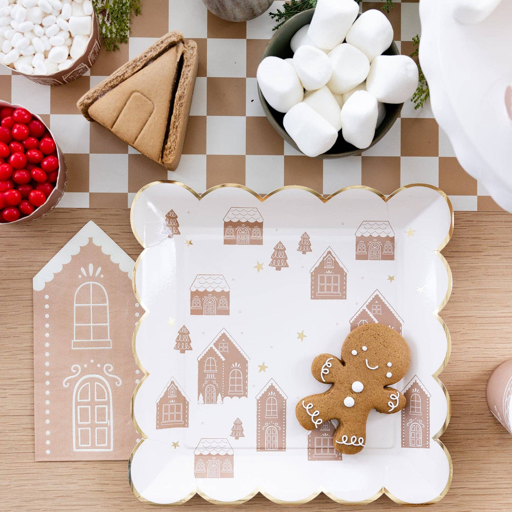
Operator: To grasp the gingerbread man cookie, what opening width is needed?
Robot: ~69 millimetres.
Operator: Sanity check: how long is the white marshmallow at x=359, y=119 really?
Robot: ~37 millimetres.
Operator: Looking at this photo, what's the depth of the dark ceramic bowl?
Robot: ~487 millimetres.
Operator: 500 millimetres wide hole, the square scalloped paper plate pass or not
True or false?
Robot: True.
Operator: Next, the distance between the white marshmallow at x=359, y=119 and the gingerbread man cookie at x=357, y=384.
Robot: ~183 millimetres.
